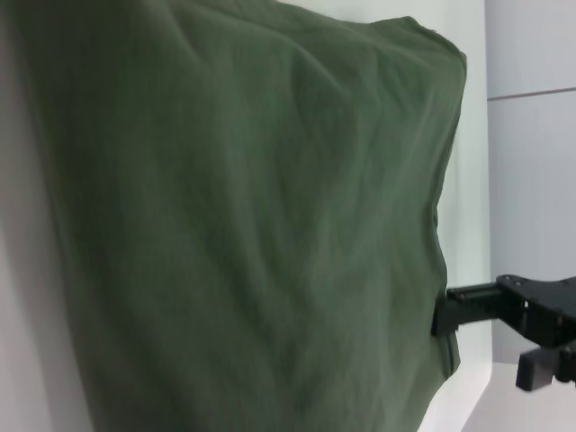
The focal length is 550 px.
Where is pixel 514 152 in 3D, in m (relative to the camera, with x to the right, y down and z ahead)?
(0.325, -0.094, 0.771)

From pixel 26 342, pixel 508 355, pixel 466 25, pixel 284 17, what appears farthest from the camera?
pixel 508 355

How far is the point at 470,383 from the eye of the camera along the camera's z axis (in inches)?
24.08

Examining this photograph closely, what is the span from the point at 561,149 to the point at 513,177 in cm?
6.9

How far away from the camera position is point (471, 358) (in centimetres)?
61.9

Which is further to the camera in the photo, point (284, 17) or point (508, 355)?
point (508, 355)

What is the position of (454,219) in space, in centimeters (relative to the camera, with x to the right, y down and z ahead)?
(17.4, -0.1, 55.7)

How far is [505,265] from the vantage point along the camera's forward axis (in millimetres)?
786

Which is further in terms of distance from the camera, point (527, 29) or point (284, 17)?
point (527, 29)

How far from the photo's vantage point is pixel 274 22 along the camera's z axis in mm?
238

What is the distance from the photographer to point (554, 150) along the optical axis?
74.8cm

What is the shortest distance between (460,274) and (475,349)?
12.2cm

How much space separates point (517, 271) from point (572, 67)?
0.927 feet

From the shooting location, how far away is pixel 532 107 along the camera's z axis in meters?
0.758

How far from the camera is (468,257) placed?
2.038 feet

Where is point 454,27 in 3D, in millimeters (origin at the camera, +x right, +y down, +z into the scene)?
(180, -201, 577)

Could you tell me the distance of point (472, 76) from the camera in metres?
0.670

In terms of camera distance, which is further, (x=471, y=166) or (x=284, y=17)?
(x=471, y=166)

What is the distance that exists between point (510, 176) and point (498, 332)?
0.223 m

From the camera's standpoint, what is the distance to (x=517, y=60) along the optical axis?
2.509 ft

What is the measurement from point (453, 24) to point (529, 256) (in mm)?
363

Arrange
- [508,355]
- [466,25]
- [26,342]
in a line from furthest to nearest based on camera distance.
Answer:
[508,355], [466,25], [26,342]

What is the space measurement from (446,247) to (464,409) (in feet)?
0.613
